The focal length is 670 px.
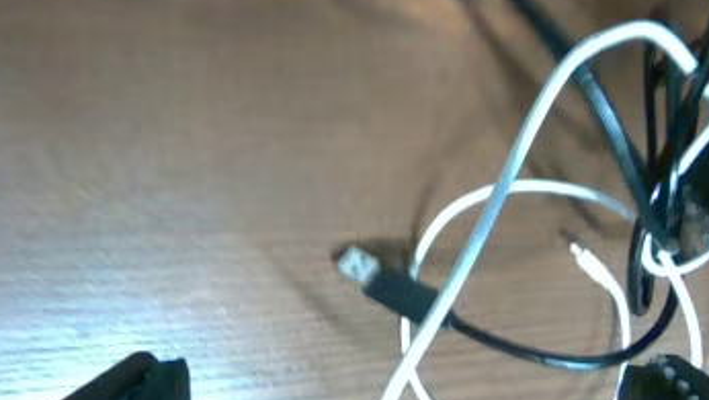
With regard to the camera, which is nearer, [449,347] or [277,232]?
[277,232]

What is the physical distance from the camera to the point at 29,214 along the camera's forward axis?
0.210 meters

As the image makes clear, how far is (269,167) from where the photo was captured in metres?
0.237

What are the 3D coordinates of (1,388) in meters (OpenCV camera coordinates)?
(-0.106, 0.056, 0.212)

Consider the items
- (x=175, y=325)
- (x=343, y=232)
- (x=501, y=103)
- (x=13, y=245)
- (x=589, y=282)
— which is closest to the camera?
(x=13, y=245)

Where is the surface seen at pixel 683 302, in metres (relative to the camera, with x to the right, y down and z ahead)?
(0.163, 0.051, 0.320)

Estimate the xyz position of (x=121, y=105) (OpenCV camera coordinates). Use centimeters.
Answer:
(-7.3, -3.0, 21.7)

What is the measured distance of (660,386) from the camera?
0.295 ft

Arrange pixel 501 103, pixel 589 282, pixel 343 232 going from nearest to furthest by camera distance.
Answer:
pixel 343 232 < pixel 501 103 < pixel 589 282

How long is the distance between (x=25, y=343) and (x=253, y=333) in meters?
0.070

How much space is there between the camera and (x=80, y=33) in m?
0.210

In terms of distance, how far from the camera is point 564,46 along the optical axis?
281 mm

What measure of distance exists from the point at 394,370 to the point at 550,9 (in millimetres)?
164

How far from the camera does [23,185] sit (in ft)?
0.685

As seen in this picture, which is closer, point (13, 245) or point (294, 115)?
point (13, 245)

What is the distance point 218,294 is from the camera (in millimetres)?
234

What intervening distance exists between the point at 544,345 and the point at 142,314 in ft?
0.551

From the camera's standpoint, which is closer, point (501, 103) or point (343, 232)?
point (343, 232)

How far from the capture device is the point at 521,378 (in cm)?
28.8

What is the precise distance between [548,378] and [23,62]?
0.238 meters

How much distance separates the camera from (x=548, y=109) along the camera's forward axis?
279 millimetres

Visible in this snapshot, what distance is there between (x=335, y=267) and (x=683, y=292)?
0.181 m
